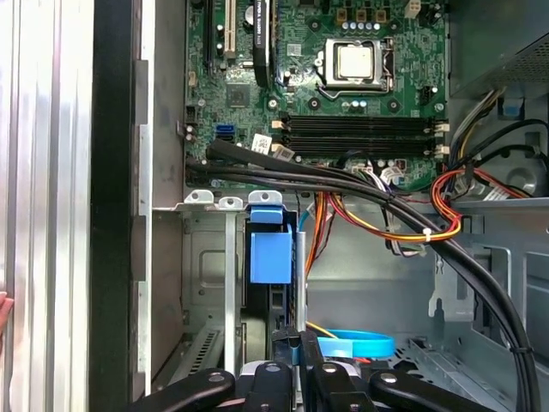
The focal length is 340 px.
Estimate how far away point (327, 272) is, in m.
0.33
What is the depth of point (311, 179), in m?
0.25
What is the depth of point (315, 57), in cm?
32.0
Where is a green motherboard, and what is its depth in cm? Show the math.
Pixel: (224, 94)
Edge pixels: (187, 79), (445, 79)
Size in the image = 445 - 187 = 258 px
Actual size ≈ 24.6 cm
Distance = focal length · actual size / size in the image = 340 · 24.6 / 258 = 32.4 cm
